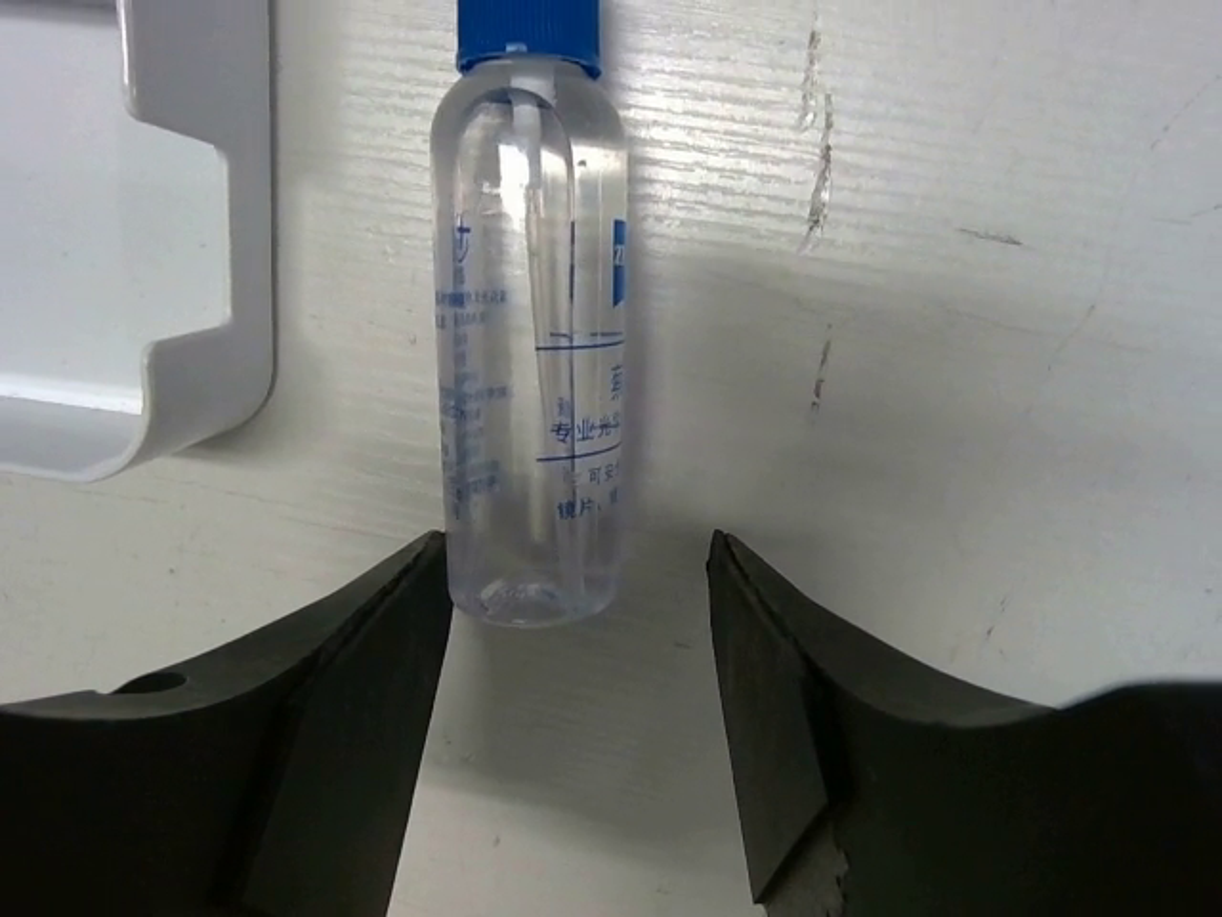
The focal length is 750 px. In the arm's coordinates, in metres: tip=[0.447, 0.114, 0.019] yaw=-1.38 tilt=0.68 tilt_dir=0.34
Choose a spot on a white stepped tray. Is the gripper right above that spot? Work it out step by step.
White stepped tray: at (155, 65)
Spot straight below the gripper: (580, 553)
Error right in the picture ~ -0.058 m
Error up in the picture ~ 0.081 m
Picture right, in the arm's axes = (cos(yaw), sin(yaw)) = (cos(-1.38), sin(-1.38)) = (0.190, -0.982)
Picture up, in the arm's axes = (-sin(yaw), cos(yaw)) = (0.982, 0.190)
Move = error right * picture right + error up * picture up = -0.058 * (0.190, -0.982) + 0.081 * (0.982, 0.190) = (0.069, 0.072) m
Goal = tip + move = (0.447, 0.114) + (0.069, 0.072) = (0.516, 0.186) m
Distance to move = sqrt(0.069**2 + 0.072**2) = 0.100 m
Lined up (within 0.02 m)? 0.100 >= 0.02, so no
